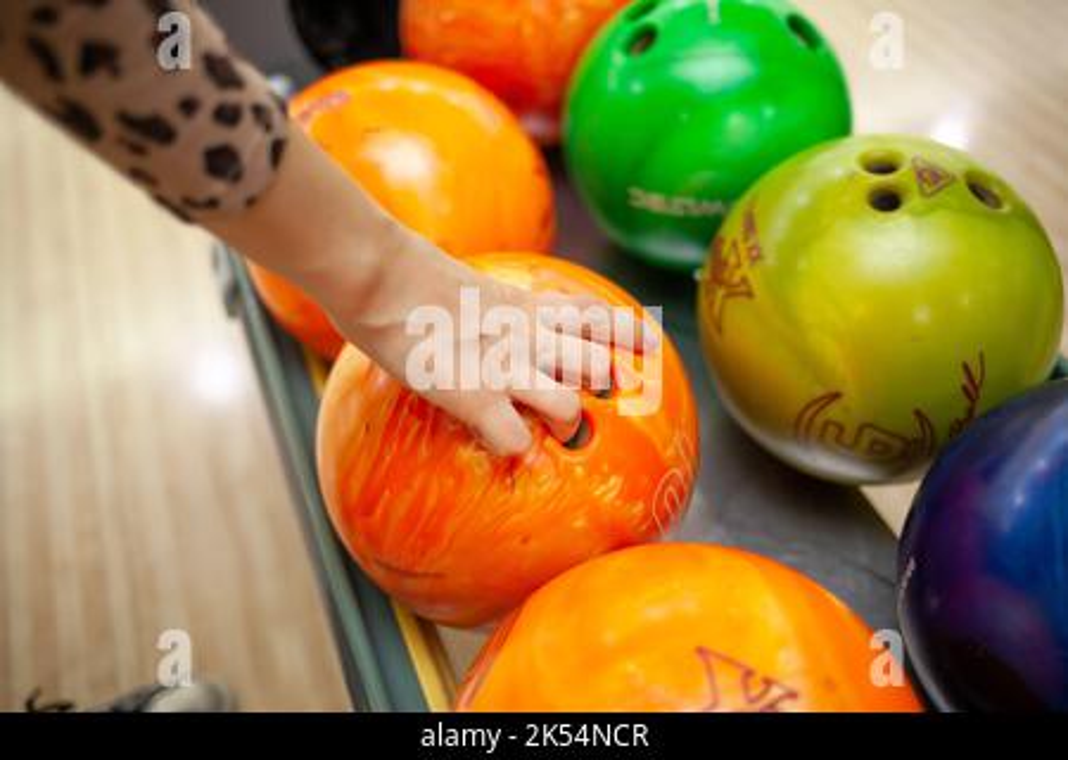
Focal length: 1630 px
From this vantage point, how far off is the marbled orange bowling ball located at (684, 640)?
1: 81.5 cm 2: 120.7 cm
Answer:
1
How long is the marbled orange bowling ball located at (684, 640)?
1: 12.3 cm 2: 20.0 cm
Answer:
2
